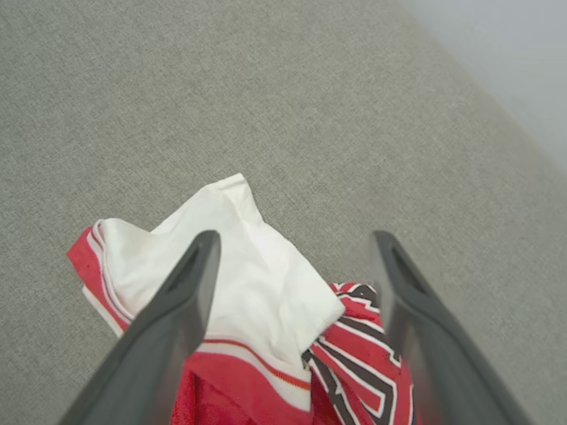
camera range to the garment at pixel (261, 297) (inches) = 8.0
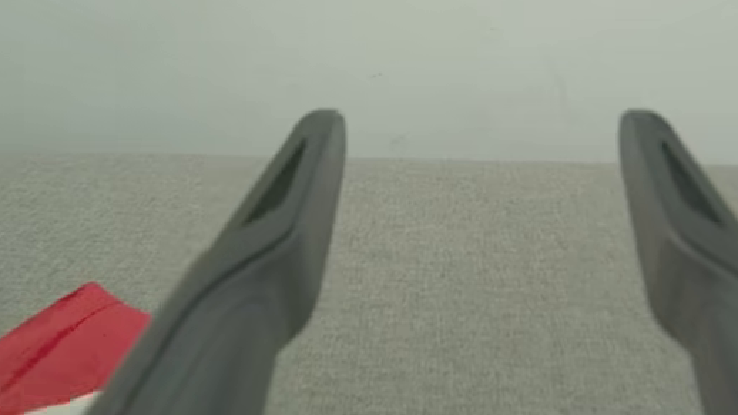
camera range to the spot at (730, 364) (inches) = 2.7
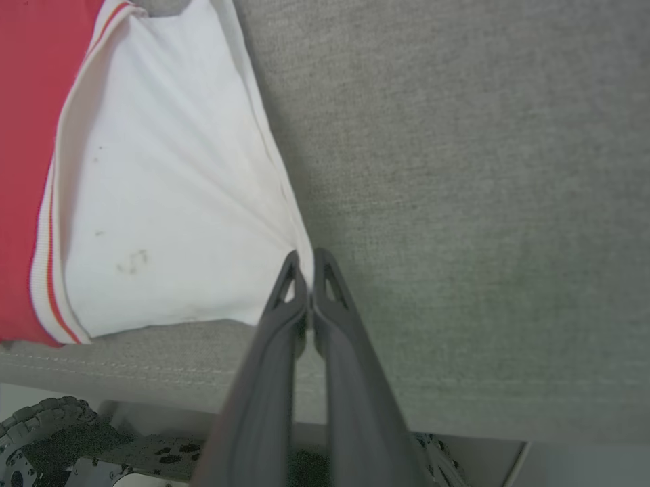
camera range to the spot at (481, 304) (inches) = 4.8
